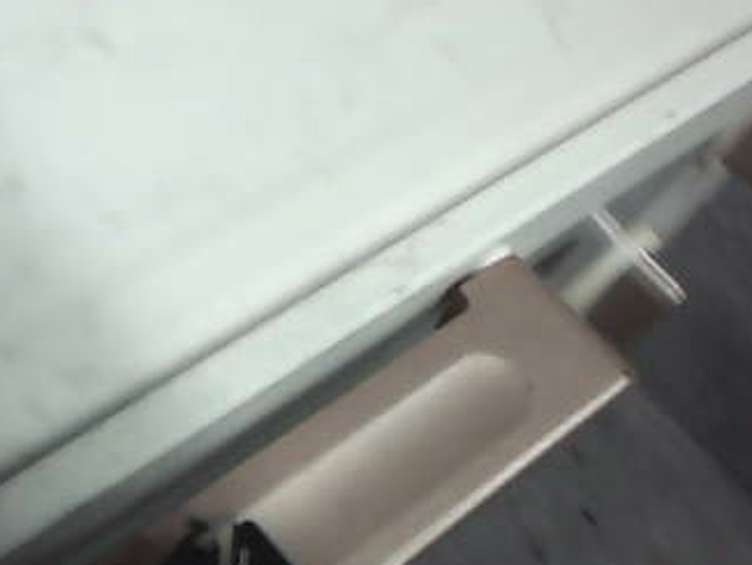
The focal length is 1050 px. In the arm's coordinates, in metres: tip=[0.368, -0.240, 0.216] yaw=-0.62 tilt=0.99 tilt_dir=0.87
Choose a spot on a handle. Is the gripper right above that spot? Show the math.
Handle: at (463, 420)
Where the gripper would land: (224, 517)
Error right in the image: about 0.031 m
Error up in the image: about 0.012 m
Image right, in the arm's axes = (cos(yaw), sin(yaw)) = (cos(-0.62), sin(-0.62)) = (0.814, -0.581)
Image up, in the arm's axes = (-sin(yaw), cos(yaw)) = (0.581, 0.814)
Move = error right * image right + error up * image up = 0.031 * (0.814, -0.581) + 0.012 * (0.581, 0.814) = (0.032, -0.008) m
Target = tip + move = (0.368, -0.240) + (0.032, -0.008) = (0.400, -0.248) m
Length of the move = sqrt(0.032^2 + (-0.008)^2) = 0.033 m
Lined up (within 0.02 m)? 0.033 >= 0.02, so no
